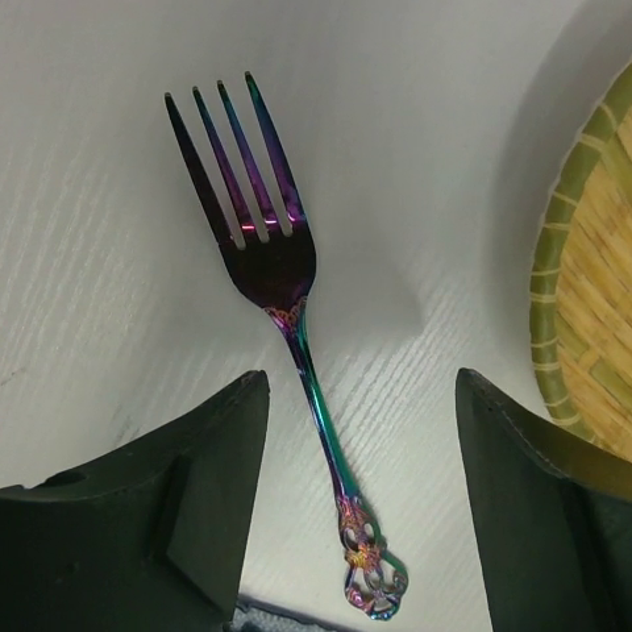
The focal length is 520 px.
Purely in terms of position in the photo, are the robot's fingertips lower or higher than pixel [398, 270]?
lower

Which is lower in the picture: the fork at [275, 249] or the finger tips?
the finger tips

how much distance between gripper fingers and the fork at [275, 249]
5 cm

